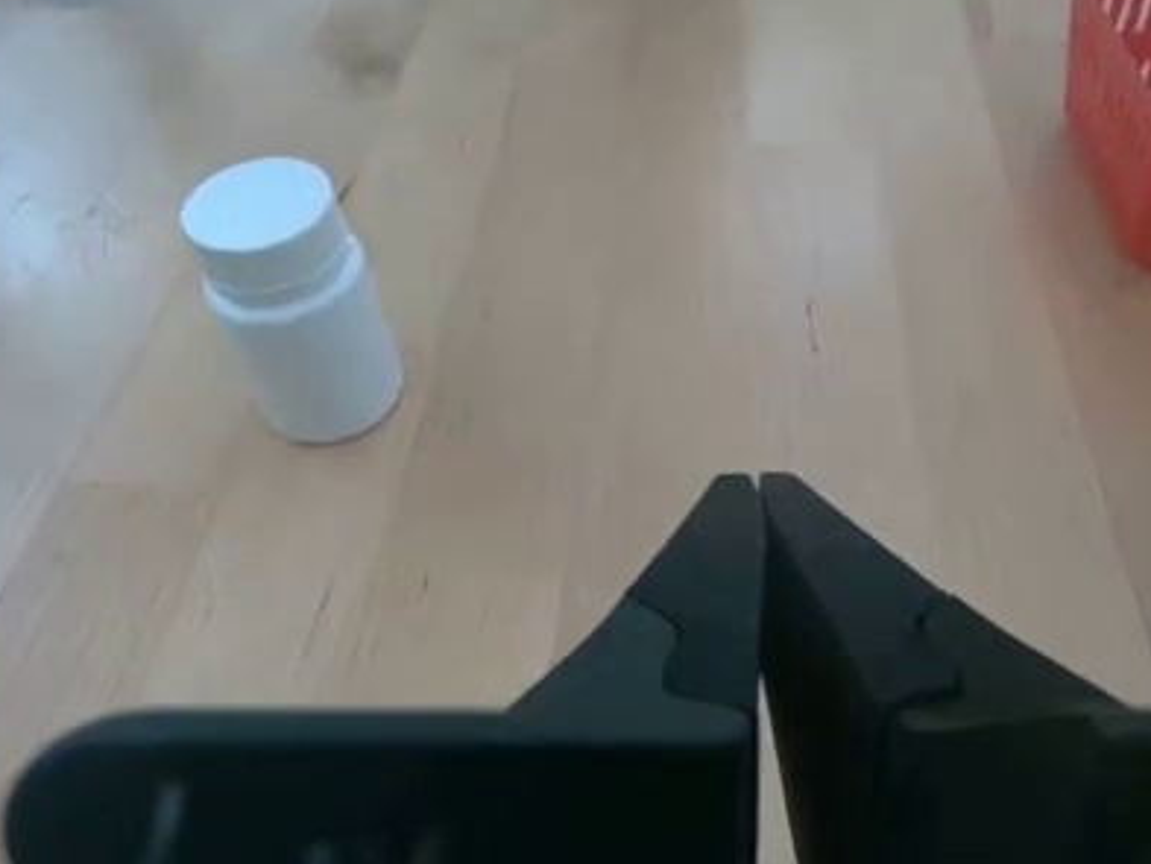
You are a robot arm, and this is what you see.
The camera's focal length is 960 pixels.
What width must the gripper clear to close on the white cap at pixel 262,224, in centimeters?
I'd estimate 3.3 centimeters.
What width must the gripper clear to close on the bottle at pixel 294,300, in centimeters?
I'd estimate 3.8 centimeters.
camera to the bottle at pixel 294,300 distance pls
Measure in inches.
Maybe 9.2 inches.
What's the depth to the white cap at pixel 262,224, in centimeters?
The depth is 22.5 centimeters.
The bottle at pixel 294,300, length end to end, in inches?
around 3.0 inches
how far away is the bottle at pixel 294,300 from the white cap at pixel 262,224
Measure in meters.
Close to 0.019 meters.
